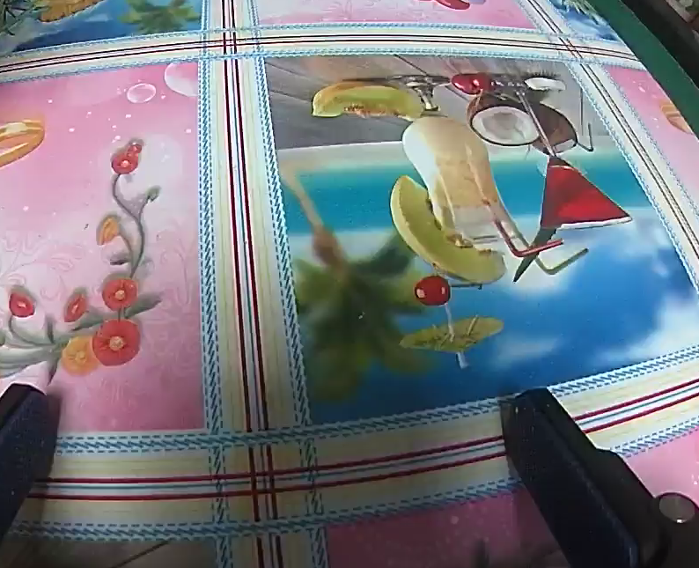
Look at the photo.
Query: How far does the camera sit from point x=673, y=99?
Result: 19.2cm.
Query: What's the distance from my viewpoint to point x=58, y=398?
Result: 10.5cm.
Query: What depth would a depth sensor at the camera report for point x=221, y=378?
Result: I'd estimate 11.3cm.
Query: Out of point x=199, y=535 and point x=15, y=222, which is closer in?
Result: Looks like point x=199, y=535.
